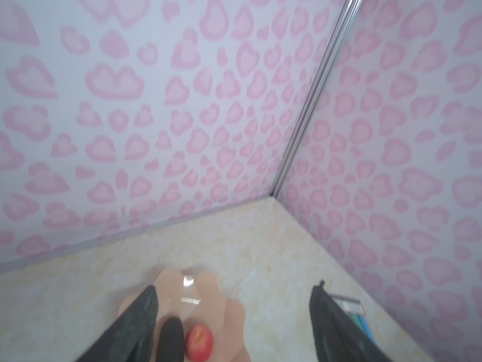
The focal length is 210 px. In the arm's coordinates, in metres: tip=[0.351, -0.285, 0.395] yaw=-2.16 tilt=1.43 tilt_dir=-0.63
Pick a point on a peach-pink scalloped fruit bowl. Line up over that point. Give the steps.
Peach-pink scalloped fruit bowl: pixel (193, 299)
Going straight down, the gripper lands: below the image
Gap right in the image ≈ 0.009 m
Gap up in the image ≈ 0.189 m
Image right, in the arm's axes = (cos(yaw), sin(yaw)) = (cos(-2.16), sin(-2.16)) = (-0.556, -0.831)
Image up, in the arm's axes = (-sin(yaw), cos(yaw)) = (0.831, -0.556)
Move = gap right × image right + gap up × image up = 0.009 × (-0.556, -0.831) + 0.189 × (0.831, -0.556) = (0.152, -0.113) m
New position = tip + move = (0.351, -0.285) + (0.152, -0.113) = (0.503, -0.398) m
Length of the move = √(0.152² + (-0.113)²) = 0.189 m
Lined up to begin with (within 0.02 m)? 0.189 ≥ 0.02, so no
